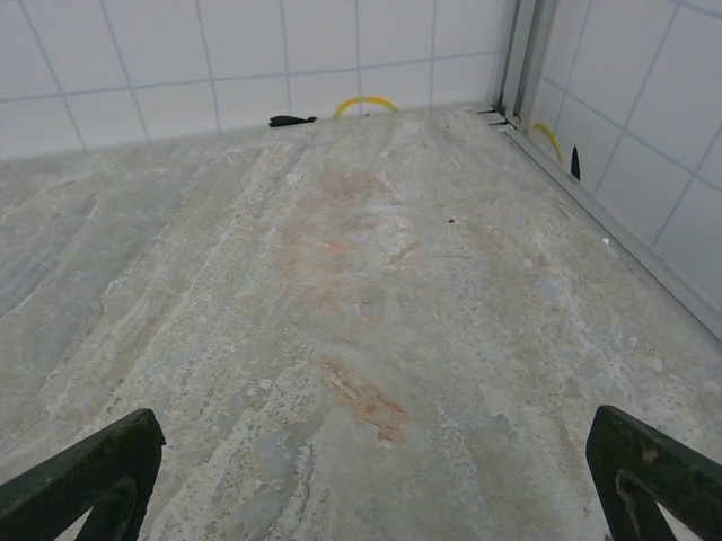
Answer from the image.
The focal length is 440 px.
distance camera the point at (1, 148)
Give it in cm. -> 42.1
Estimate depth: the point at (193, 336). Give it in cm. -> 24.0
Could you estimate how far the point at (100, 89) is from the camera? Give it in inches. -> 16.0
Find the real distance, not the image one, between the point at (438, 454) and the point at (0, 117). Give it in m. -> 0.480
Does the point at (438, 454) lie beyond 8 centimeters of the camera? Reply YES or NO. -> YES
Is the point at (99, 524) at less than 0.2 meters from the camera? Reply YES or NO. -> YES
